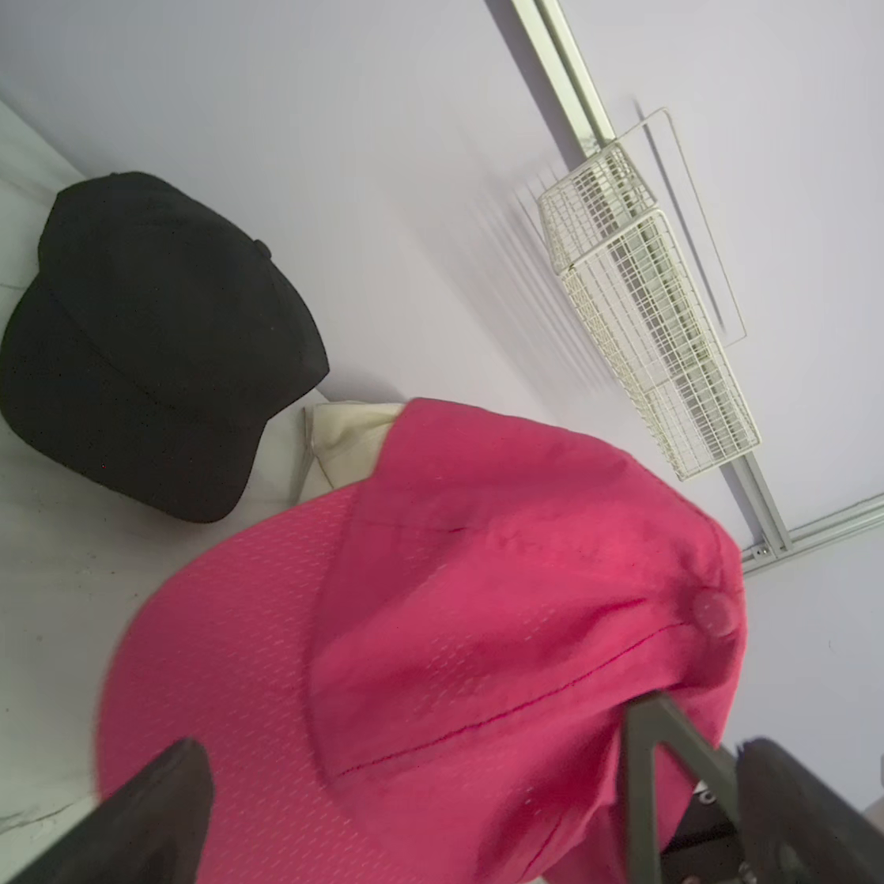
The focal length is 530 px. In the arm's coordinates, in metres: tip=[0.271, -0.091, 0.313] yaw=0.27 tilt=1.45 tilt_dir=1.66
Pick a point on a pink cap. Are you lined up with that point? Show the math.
Pink cap: pixel (472, 590)
Spot straight below the gripper: left of the image
Error right in the image ≈ 0.042 m
Error up in the image ≈ 0.079 m
Image right, in the arm's axes = (cos(yaw), sin(yaw)) = (cos(0.27), sin(0.27)) = (0.964, 0.267)
Image up, in the arm's axes = (-sin(yaw), cos(yaw)) = (-0.267, 0.964)
Move = error right × image right + error up × image up = 0.042 × (0.964, 0.267) + 0.079 × (-0.267, 0.964) = (0.019, 0.087) m
Target = tip + move = (0.271, -0.091) + (0.019, 0.087) = (0.290, -0.004) m
Length of the move = √(0.019² + 0.087²) = 0.089 m
Lined up (within 0.02 m)? 0.089 ≥ 0.02, so no
